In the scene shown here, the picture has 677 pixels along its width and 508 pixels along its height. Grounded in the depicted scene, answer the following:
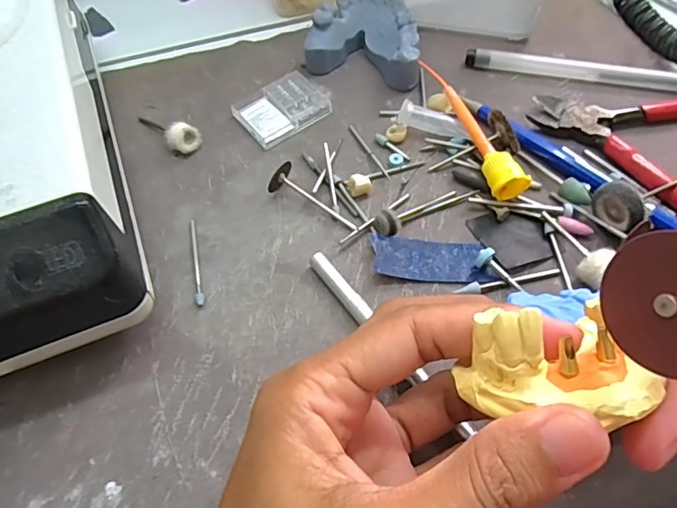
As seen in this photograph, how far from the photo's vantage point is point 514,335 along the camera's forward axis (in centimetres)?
12.8

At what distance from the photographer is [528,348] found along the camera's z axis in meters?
0.127

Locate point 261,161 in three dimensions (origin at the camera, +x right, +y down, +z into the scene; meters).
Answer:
(-0.040, -0.048, 0.266)

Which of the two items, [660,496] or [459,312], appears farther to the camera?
[660,496]

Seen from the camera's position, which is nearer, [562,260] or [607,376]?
[607,376]

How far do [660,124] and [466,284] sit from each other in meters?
0.143

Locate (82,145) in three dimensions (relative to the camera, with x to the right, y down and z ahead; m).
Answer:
(-0.094, -0.040, 0.188)

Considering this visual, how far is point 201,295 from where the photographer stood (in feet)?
0.731

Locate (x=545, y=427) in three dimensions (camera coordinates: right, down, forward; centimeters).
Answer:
(4.8, 4.0, 11.9)

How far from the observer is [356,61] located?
303 millimetres

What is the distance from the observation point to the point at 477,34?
0.311m

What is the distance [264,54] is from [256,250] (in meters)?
0.139

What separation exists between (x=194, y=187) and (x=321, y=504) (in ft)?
0.578

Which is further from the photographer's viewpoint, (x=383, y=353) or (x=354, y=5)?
(x=354, y=5)

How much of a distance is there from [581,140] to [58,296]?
0.803 ft

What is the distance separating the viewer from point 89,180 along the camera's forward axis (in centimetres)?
17.9

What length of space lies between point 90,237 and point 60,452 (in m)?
0.086

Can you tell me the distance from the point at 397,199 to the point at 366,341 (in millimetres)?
114

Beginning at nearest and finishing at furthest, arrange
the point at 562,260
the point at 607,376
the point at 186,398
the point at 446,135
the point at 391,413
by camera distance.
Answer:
1. the point at 607,376
2. the point at 391,413
3. the point at 186,398
4. the point at 562,260
5. the point at 446,135

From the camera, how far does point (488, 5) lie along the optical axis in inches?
12.46

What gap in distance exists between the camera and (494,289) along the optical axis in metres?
0.222

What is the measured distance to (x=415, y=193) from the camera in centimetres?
25.1

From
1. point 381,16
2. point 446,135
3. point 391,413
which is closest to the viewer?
point 391,413
